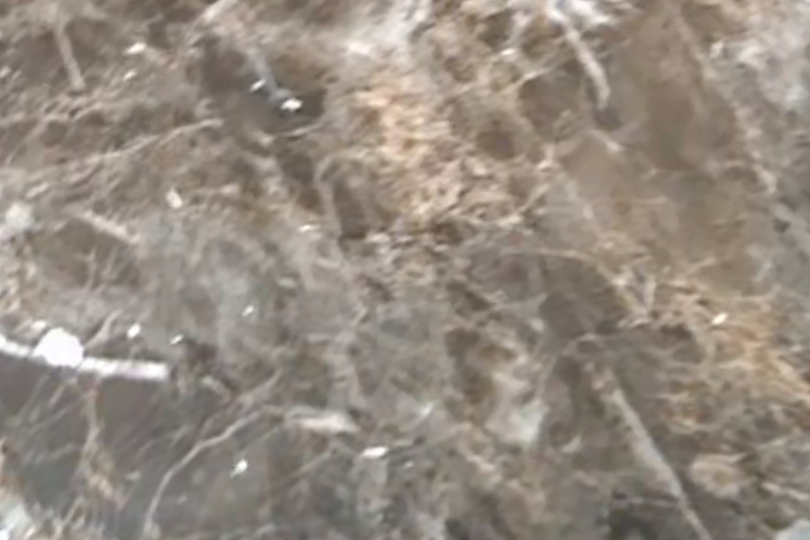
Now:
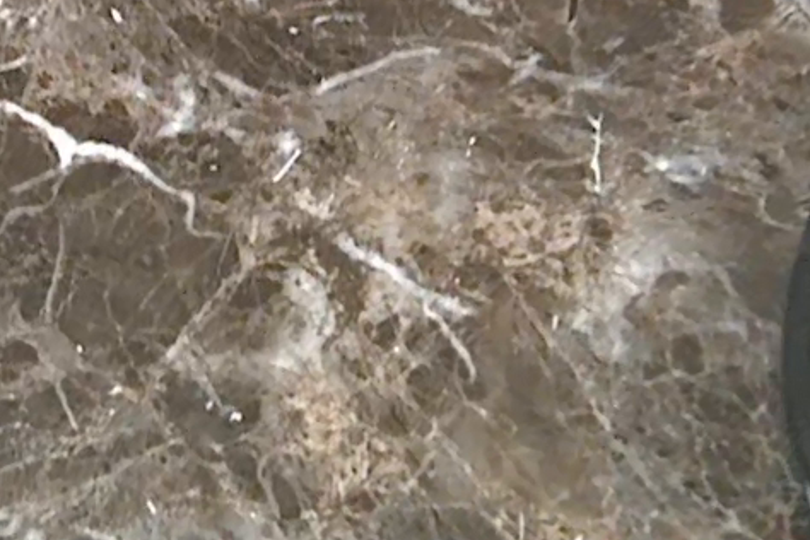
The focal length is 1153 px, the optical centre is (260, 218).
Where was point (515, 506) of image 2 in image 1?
[644, 266]
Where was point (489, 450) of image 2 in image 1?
[617, 193]
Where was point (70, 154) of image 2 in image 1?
out of view
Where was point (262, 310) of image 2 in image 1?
out of view
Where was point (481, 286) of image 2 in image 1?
out of view
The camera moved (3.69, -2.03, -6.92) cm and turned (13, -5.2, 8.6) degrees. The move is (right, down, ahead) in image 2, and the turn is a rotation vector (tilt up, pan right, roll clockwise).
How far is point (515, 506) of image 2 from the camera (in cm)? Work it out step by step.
Match in image 1: (644, 266)
Lens distortion: small, but non-square pixels can throw off triangulation
Depth by eye ≈ 28.1 cm
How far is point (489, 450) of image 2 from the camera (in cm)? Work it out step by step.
Match in image 1: (617, 193)
Lens distortion: small, but non-square pixels can throw off triangulation
Depth by eye ≈ 29.0 cm
